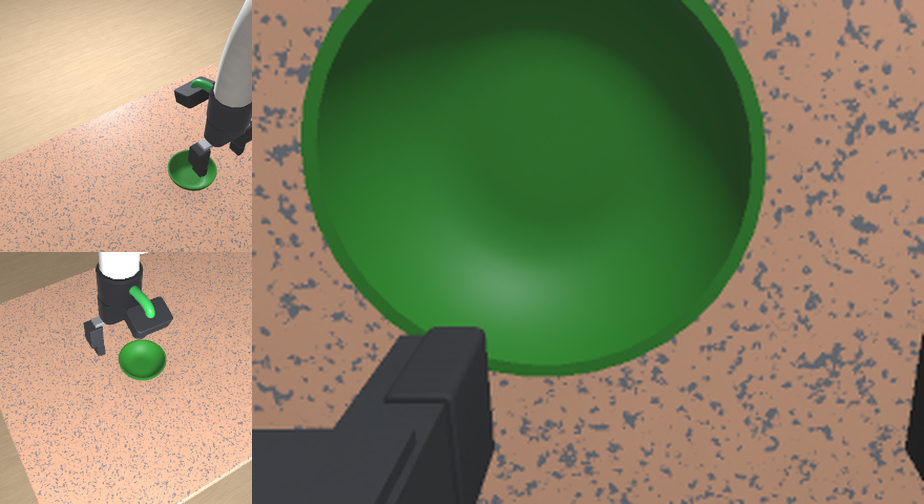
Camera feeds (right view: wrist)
Calculate the distance from the surface at (892, 96) to the surface at (834, 125). 1.5 cm.
I need the depth offset of the surface at (474, 250) relative to the surface at (304, 441), please. 8.6 cm.
distance camera the bowl near (536, 145) 17.1 cm.
Tell me the distance from the viewpoint to the surface at (776, 66). 16.6 cm.
7.1 cm — is the surface at (525, 320) closer than that to the camera? Nope.
Find the depth of the surface at (507, 201). 17.5 cm.
